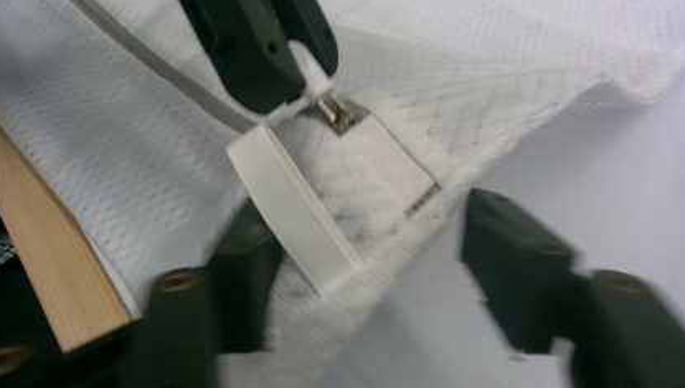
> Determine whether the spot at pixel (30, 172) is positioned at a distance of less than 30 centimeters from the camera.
Yep.
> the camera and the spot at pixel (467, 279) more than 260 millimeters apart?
Nope.
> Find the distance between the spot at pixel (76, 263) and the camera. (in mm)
I'd estimate 167 millimeters.
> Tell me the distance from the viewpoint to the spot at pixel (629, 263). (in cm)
About 15.7 centimeters from the camera.
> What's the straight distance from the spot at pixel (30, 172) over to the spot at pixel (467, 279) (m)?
I'd say 0.232 meters.
